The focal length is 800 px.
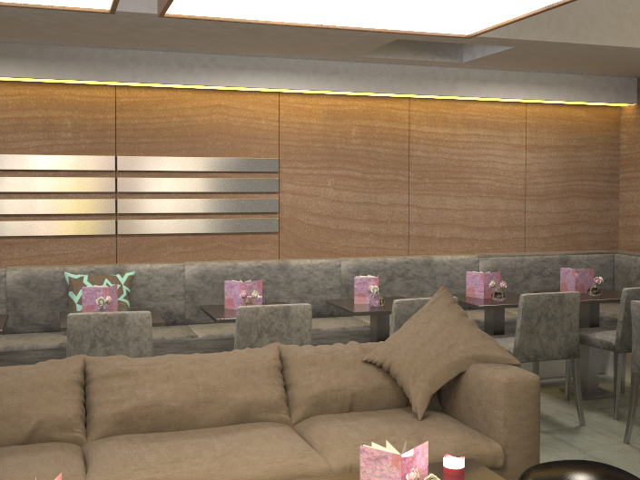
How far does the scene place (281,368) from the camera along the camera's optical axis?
3.37 m

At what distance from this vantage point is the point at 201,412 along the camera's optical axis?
3137 mm

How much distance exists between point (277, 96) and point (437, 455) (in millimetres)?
3100

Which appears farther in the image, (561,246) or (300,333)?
(561,246)

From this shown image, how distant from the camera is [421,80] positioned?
5.52m

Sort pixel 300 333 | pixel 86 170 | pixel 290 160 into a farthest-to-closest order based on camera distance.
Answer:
pixel 290 160
pixel 86 170
pixel 300 333

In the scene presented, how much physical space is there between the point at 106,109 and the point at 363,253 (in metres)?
1.99

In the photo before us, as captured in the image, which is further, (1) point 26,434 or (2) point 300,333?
(2) point 300,333

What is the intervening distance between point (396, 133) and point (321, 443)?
312cm

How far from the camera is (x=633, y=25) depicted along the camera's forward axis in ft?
15.5

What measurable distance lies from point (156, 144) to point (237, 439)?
2.66 meters

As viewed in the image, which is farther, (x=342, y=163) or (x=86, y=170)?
(x=342, y=163)

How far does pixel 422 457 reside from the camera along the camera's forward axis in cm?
243

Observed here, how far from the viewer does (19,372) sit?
3031 millimetres

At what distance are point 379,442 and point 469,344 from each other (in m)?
0.59

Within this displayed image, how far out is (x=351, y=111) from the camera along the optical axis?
558cm

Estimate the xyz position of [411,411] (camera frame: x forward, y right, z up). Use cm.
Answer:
(336, 38, -71)

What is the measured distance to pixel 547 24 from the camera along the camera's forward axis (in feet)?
14.9

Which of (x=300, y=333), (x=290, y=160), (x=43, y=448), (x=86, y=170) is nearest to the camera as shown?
(x=43, y=448)

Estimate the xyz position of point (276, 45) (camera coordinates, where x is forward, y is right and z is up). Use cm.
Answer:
(474, -26, 116)

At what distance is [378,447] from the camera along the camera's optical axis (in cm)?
242

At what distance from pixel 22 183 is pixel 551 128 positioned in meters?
3.81

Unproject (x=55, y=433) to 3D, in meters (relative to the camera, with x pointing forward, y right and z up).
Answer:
(2.98, -0.97, -0.71)
